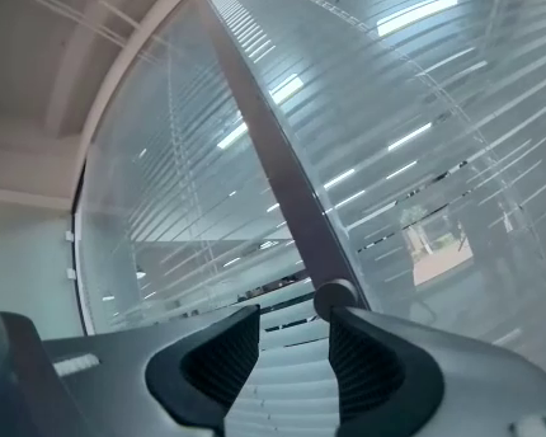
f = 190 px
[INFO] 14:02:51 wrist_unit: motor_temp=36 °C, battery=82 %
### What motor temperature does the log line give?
36 °C

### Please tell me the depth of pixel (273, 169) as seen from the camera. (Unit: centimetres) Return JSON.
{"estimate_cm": 17.1}

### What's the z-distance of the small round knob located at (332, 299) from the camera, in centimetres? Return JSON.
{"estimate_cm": 12.3}

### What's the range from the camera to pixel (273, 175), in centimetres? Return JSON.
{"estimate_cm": 17.0}

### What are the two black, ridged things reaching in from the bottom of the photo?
They are the fingers of the gripper that the camera is mounted on.

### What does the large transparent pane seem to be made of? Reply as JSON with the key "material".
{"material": "glass"}

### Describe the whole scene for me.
The camera looks up at a large, shiny pane in an indoor space, with bright lights reflected across it. Pale horizontal slats show behind the pane, and a dark upright strip runs up the middle. Two black gripper fingers reach in from the bottom of the view.

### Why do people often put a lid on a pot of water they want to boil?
A lid keeps the heat in, so the water boils sooner.

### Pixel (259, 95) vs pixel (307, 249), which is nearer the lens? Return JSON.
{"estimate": "pixel (307, 249)"}

